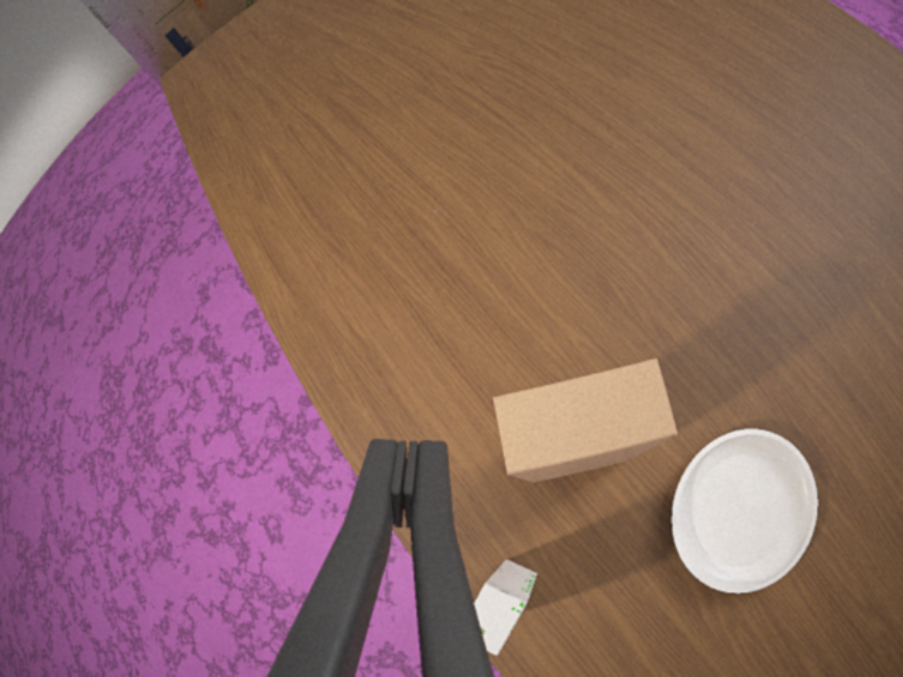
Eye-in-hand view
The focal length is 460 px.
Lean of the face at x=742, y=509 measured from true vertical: 90 degrees
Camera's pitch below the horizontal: 67 degrees
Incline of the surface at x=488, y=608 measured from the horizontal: 0 degrees
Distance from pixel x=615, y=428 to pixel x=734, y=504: 0.22 metres
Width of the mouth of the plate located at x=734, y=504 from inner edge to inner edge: 0.12 metres
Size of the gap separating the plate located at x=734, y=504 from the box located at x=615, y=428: 0.05 metres
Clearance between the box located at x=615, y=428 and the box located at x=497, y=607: 0.07 metres
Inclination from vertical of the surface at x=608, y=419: 90 degrees
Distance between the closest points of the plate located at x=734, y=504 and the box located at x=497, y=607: 0.11 metres
